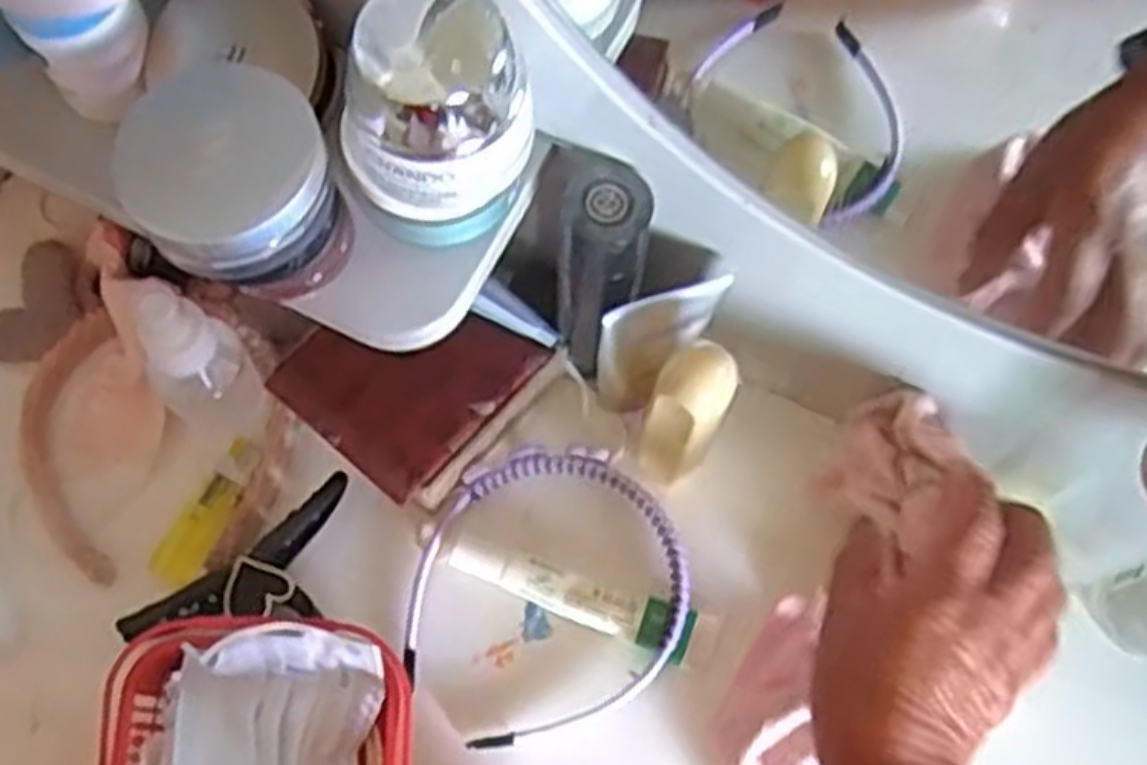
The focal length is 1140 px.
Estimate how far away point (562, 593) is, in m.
0.54
